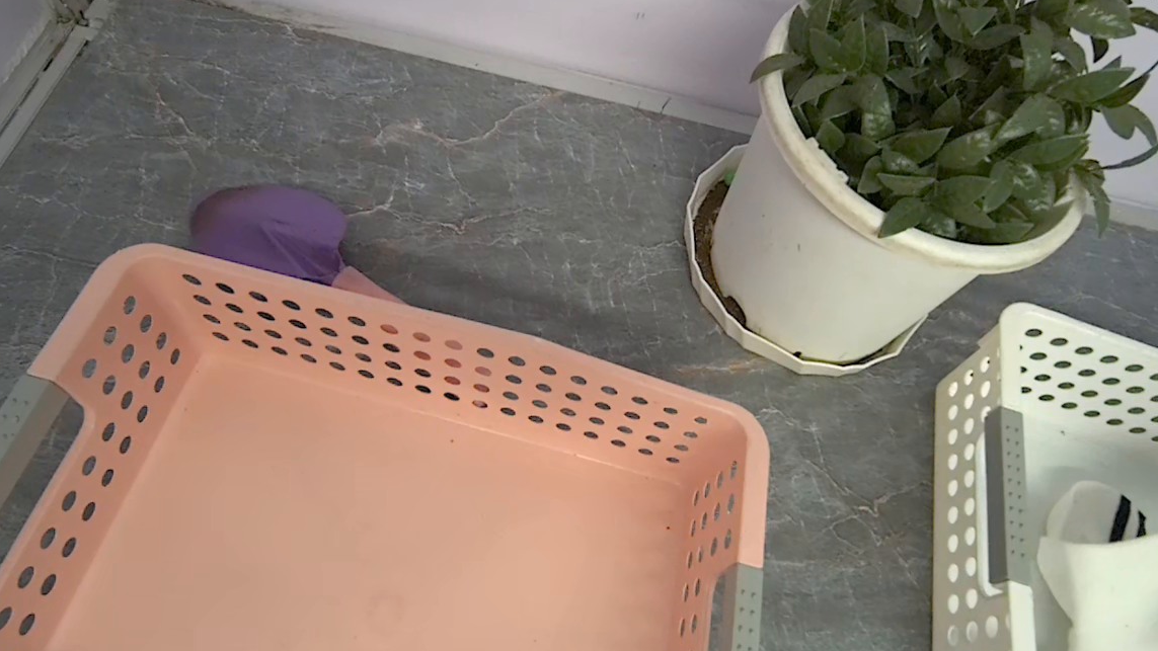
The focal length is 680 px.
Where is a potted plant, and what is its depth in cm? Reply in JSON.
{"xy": [937, 77], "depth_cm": 31.8}
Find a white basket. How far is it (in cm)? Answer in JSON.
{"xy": [1065, 406], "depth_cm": 43.2}
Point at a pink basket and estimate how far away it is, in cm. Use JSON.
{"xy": [383, 498], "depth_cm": 34.3}
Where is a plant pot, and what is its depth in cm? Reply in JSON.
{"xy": [829, 288], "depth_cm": 35.6}
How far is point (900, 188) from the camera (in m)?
0.30
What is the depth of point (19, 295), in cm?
36.3
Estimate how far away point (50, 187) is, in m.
0.39
